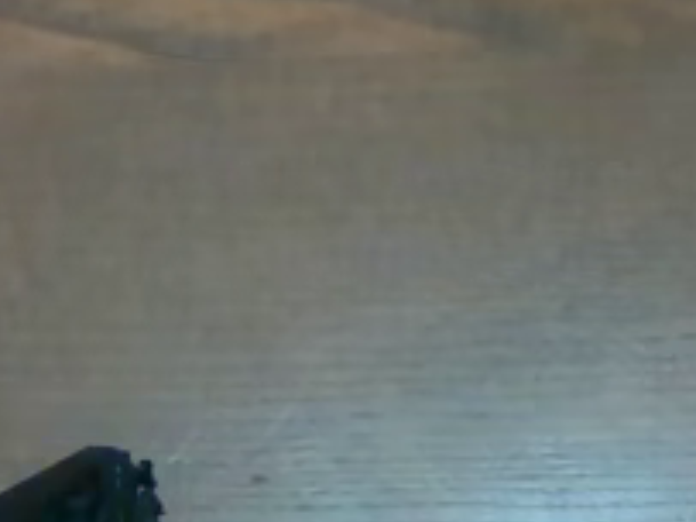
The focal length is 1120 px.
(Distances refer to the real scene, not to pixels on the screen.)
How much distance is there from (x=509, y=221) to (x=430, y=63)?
1.90 inches

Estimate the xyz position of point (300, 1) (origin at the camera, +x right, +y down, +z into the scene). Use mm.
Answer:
(-13, -70, 311)

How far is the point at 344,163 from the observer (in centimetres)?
31.2

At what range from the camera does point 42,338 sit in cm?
32.7

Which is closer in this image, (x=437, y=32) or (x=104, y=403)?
(x=437, y=32)

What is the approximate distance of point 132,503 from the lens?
10.4 centimetres

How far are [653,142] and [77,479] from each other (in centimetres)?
23.1

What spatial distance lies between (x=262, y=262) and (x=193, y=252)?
1.8 cm

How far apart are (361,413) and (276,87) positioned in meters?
0.09

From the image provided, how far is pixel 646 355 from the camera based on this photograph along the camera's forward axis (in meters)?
0.30

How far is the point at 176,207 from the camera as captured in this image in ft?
1.05

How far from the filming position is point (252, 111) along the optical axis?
31.5cm

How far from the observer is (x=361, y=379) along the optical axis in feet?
1.03

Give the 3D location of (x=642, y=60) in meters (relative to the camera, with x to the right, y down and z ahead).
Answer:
(0.080, -0.055, 0.297)

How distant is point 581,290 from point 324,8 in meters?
0.10

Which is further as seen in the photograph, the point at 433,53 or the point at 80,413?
the point at 80,413

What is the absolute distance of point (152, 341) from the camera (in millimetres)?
323

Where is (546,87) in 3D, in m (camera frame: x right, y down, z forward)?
(0.053, -0.047, 0.302)

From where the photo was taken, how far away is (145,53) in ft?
1.04

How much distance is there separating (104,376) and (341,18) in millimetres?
112
